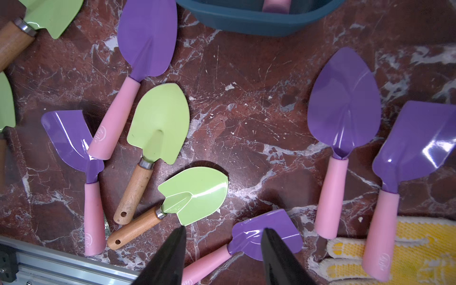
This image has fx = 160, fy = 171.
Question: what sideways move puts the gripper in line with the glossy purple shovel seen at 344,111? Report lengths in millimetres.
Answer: right 129 mm

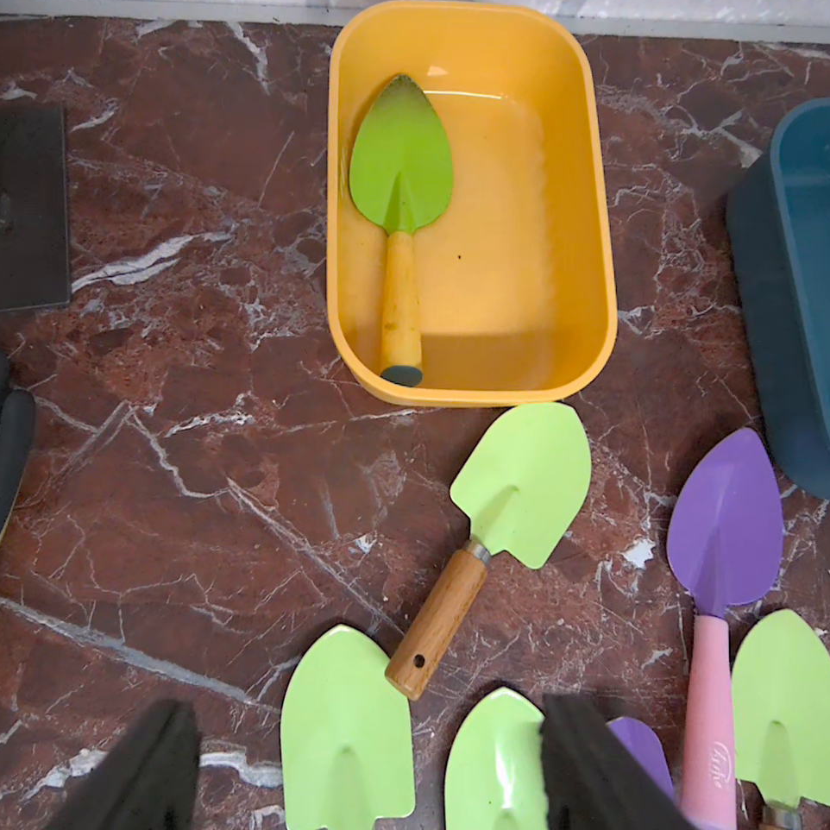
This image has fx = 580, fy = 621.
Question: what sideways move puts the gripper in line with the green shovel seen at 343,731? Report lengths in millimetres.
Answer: left 12 mm

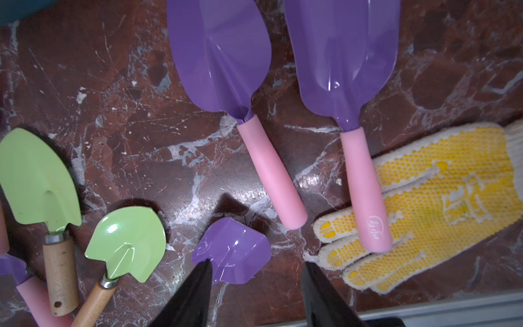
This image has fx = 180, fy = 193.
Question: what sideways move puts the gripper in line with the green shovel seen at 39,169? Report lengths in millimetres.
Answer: left 216 mm

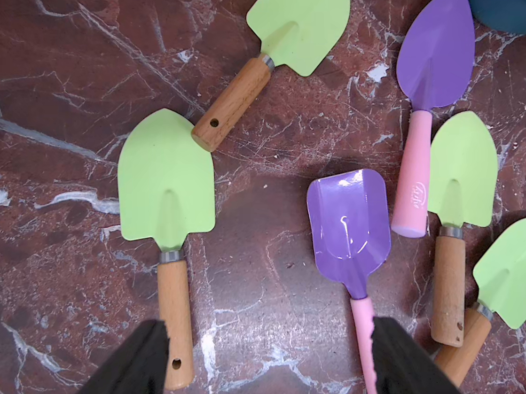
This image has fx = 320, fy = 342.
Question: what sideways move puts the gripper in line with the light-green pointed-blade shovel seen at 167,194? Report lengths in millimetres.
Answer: left 81 mm

